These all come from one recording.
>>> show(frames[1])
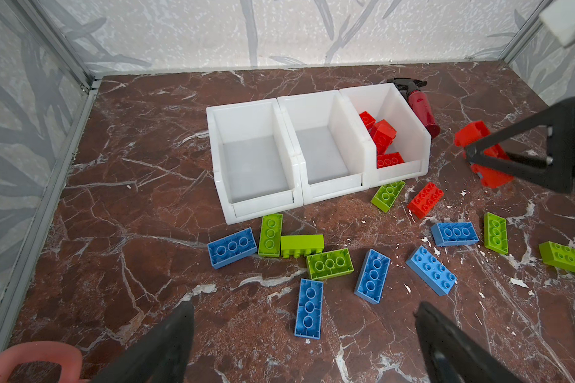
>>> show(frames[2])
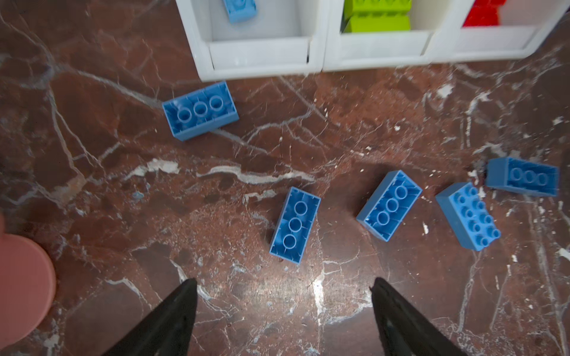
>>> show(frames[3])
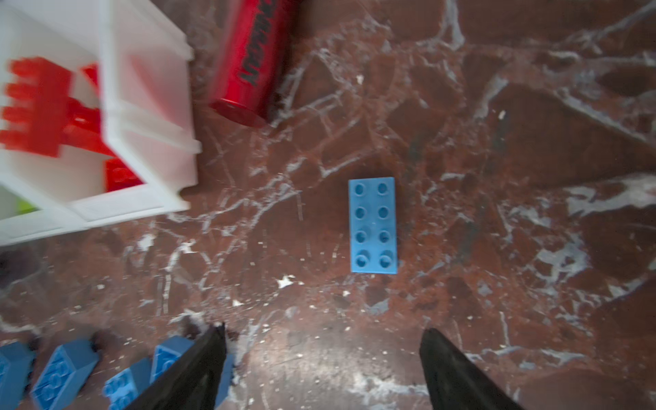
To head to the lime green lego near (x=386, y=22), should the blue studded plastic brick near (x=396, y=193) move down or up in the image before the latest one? Up.
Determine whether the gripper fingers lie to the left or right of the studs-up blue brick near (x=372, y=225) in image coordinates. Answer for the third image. Left.
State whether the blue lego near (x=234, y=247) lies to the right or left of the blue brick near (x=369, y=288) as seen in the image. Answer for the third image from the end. Left.
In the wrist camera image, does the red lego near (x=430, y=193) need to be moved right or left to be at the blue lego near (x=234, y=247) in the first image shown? Left.
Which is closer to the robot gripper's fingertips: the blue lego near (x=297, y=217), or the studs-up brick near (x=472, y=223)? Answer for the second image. The blue lego.
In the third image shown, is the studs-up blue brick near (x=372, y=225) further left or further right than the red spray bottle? Right.
